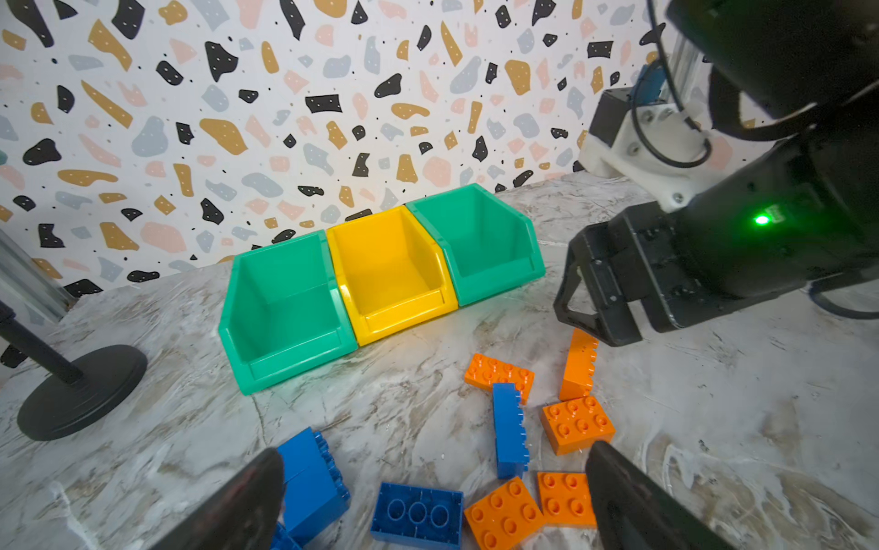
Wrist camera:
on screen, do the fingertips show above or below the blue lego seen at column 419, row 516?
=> Above.
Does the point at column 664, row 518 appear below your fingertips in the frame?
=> Yes.
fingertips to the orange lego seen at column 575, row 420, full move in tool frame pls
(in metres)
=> 0.117 metres to the right, 0.120 metres down and 0.118 metres forward.
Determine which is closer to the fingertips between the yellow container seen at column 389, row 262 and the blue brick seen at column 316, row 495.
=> The blue brick.
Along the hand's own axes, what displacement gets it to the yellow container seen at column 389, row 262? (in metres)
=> 0.070 metres to the left, 0.099 metres down and 0.384 metres forward.
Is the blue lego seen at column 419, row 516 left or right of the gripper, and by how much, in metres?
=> 0.011 metres to the left.
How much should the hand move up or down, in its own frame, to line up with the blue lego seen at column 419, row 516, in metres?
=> 0.153 metres down.
